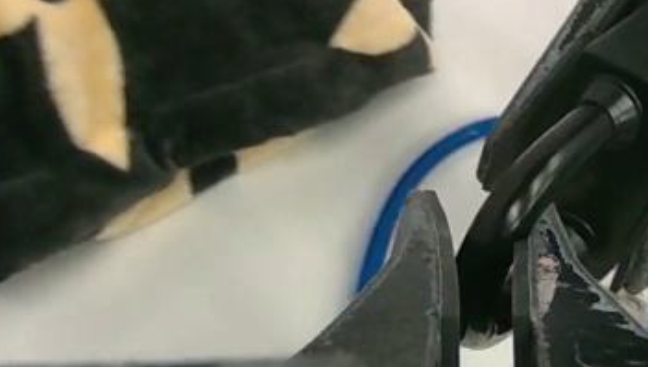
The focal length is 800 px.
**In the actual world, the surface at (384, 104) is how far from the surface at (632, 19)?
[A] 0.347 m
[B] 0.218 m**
A

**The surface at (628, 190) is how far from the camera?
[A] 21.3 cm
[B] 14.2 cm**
B

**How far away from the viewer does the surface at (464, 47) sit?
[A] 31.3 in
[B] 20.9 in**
B

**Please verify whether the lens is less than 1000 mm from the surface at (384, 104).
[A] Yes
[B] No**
A

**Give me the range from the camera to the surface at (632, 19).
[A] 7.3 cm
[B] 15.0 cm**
B

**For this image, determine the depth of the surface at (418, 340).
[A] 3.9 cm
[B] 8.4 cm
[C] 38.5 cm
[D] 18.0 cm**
B

